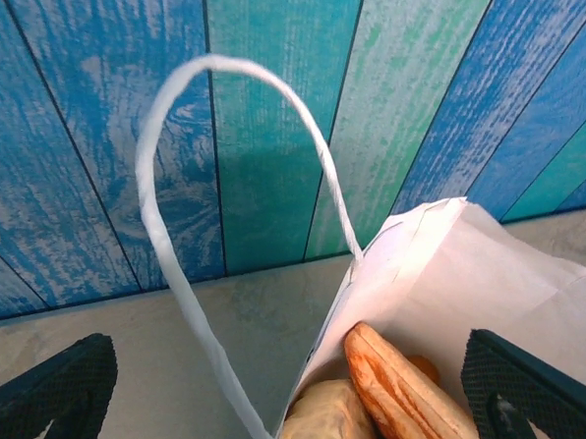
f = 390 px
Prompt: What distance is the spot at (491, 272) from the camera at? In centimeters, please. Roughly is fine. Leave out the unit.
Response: 20

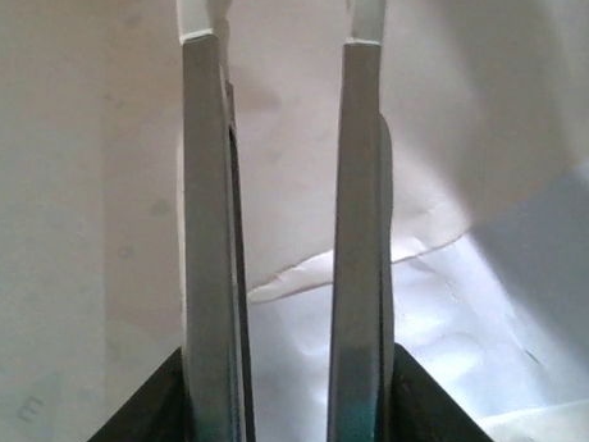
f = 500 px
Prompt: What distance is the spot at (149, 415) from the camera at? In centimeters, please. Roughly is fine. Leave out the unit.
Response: 7

